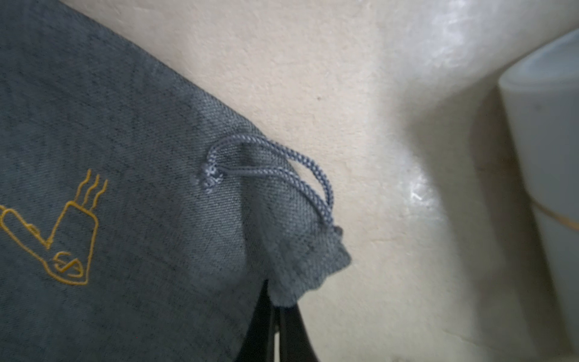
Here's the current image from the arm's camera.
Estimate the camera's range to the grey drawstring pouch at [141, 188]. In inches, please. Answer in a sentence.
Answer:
I'd estimate 3.8 in.
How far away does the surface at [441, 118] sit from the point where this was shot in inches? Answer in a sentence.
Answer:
I'd say 3.3 in.
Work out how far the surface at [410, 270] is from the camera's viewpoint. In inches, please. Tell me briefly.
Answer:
Somewhere near 4.0 in.
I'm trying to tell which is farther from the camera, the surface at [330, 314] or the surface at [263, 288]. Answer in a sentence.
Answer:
The surface at [330, 314] is the more distant one.
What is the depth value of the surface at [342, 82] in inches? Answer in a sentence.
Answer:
The depth is 3.3 in.
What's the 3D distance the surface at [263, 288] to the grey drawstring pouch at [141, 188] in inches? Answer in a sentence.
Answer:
I get 2.8 in.
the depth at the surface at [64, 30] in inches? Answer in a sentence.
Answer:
The surface at [64, 30] sits about 3.3 in away.
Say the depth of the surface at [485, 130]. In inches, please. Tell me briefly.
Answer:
3.3 in.
